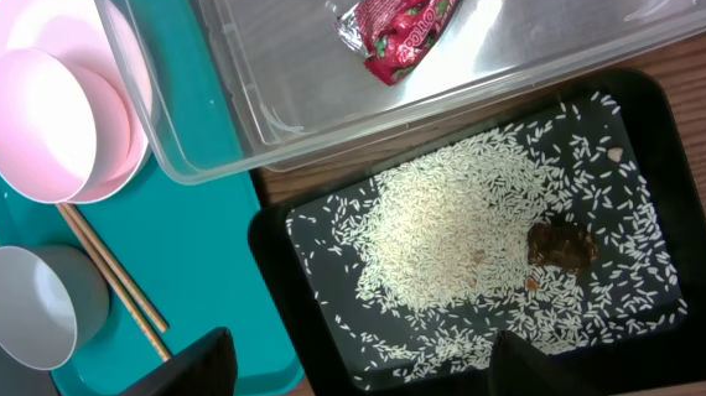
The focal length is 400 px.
i need the depth for the black tray at pixel x=690, y=353
=> 24.8 centimetres
The gripper needs to line up with the black tray at pixel x=690, y=353; what side-to-side move does that take?
=> Right: 20.5 centimetres
To line the tool tip up with the black tray at pixel x=690, y=353, do you move up or down in the image?
=> Down
